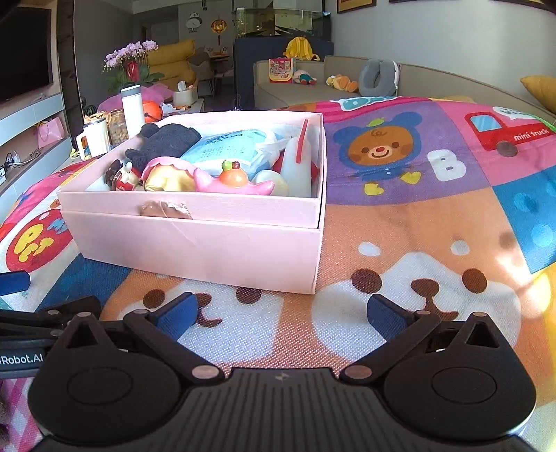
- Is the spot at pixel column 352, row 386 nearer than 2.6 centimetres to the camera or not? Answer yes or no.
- no
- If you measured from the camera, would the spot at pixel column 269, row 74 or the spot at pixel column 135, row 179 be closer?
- the spot at pixel column 135, row 179
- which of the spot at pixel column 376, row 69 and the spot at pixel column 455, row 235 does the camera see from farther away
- the spot at pixel column 376, row 69
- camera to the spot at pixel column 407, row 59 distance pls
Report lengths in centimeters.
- ~123.3 centimetres
